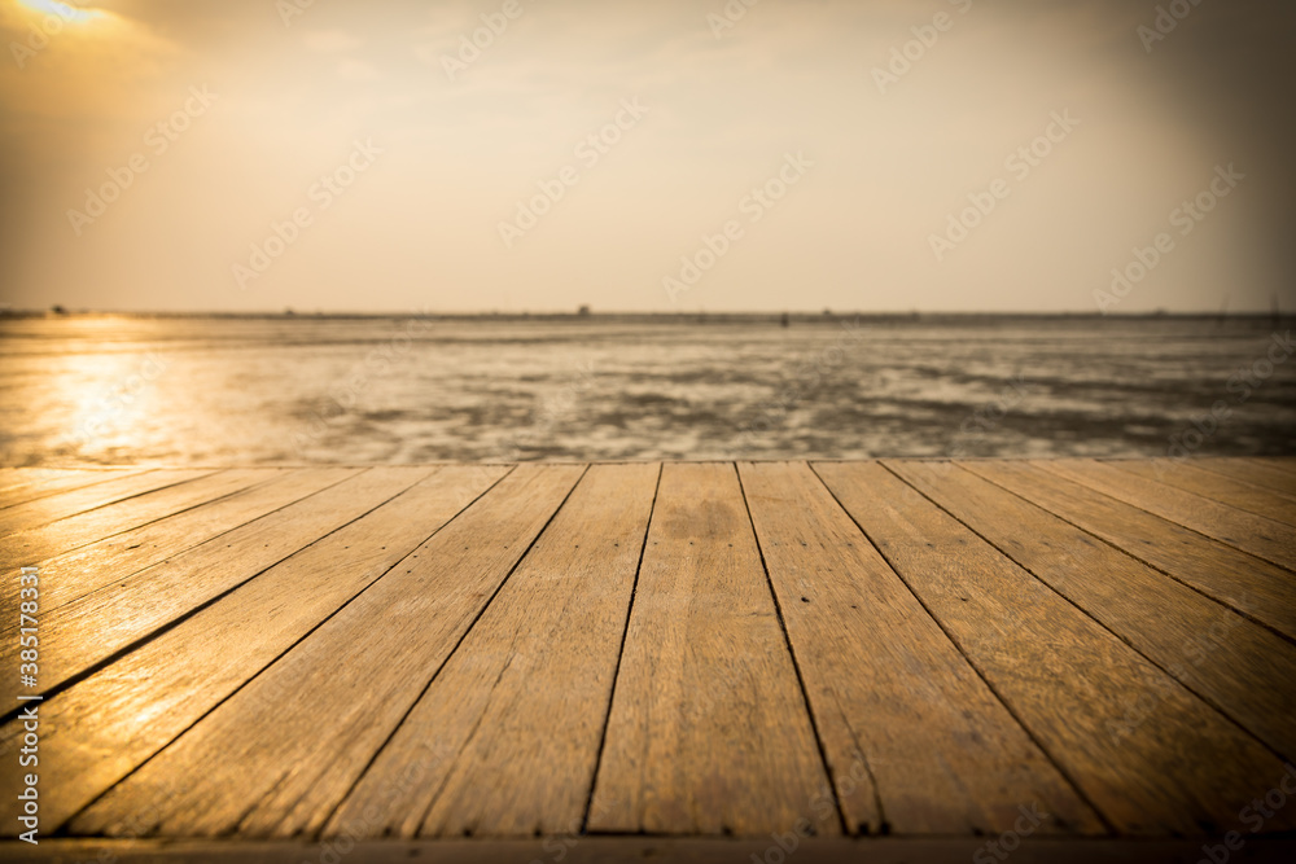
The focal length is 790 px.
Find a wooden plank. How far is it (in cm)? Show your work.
Position in the image: (335, 694)
Opposite edges: (78, 830), (579, 469)
Size in pixels = sqrt((579 - 78)^2 + (830 - 469)^2) = 618 px
Real size: about 55.0 cm
Distance from the camera = focal length * real size / size in pixels = 790 * 55.0 / 618 = 70.3 cm
